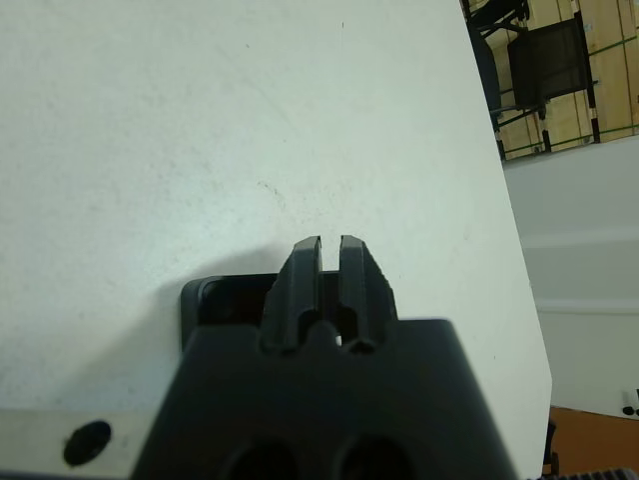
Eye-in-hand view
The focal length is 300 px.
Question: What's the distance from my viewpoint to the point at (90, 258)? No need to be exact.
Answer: 8 centimetres

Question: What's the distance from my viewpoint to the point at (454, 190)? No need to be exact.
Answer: 28 centimetres

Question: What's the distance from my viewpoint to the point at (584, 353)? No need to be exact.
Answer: 198 centimetres

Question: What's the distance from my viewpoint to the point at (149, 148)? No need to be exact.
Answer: 9 centimetres

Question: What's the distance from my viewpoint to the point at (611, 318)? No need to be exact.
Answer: 211 centimetres

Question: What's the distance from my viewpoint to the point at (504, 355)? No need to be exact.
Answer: 36 centimetres

